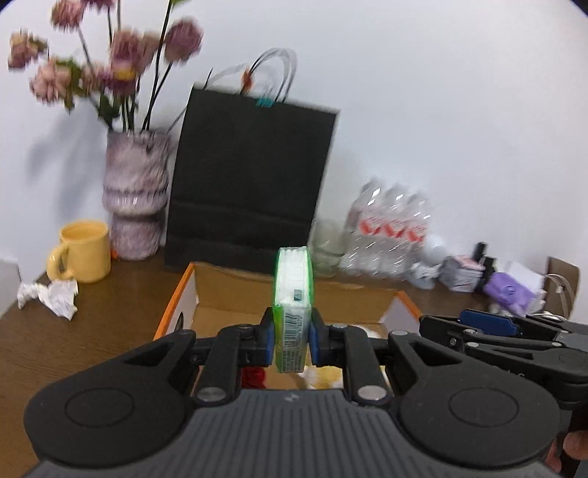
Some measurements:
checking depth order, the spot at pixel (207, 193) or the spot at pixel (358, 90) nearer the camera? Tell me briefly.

The spot at pixel (207, 193) is closest.

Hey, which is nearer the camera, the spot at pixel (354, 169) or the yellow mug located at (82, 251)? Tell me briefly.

The yellow mug located at (82, 251), I think.

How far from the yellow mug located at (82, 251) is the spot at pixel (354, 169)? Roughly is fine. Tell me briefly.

roughly 22 inches

